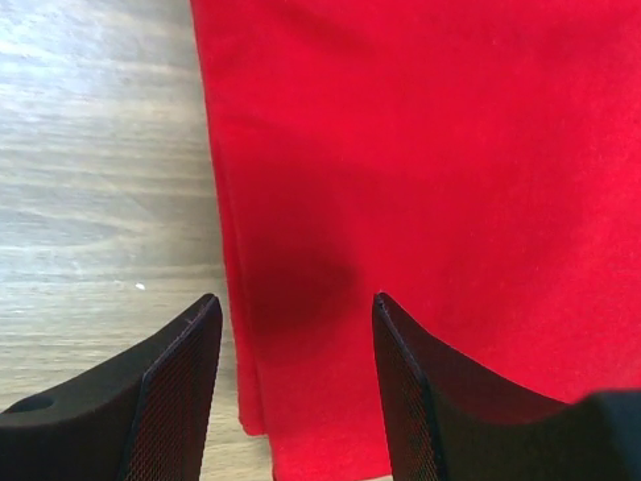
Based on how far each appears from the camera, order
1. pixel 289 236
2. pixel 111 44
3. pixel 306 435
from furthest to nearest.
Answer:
pixel 306 435
pixel 289 236
pixel 111 44

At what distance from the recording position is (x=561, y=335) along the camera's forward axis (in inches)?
8.24

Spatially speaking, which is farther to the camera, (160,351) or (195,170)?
(195,170)

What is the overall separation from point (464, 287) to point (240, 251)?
0.085 meters

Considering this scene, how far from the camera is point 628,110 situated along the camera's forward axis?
0.187 metres

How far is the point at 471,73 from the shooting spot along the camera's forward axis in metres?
0.172

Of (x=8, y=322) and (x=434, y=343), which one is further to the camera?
(x=8, y=322)

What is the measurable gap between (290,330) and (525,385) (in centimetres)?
10.2

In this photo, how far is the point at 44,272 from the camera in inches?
6.54

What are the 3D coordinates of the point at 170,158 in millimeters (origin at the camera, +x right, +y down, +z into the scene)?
(-47, -26, 163)

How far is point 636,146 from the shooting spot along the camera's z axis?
19.2cm

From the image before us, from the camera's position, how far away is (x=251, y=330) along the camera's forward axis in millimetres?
182

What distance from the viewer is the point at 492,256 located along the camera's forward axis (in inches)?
7.59

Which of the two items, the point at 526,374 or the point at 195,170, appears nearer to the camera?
the point at 195,170

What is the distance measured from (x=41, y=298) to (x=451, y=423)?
0.151 m

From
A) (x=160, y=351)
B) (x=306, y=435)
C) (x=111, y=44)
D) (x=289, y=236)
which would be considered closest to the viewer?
(x=160, y=351)

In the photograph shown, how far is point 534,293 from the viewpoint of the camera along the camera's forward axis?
20.1cm

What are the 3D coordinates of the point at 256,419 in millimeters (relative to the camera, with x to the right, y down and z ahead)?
(-24, 67, 194)

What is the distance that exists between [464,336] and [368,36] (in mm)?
116

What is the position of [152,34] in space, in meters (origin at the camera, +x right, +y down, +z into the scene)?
(-0.050, -0.061, 0.151)

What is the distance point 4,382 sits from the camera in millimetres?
175

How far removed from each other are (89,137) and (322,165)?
0.239 ft

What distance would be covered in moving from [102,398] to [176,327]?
0.133 feet
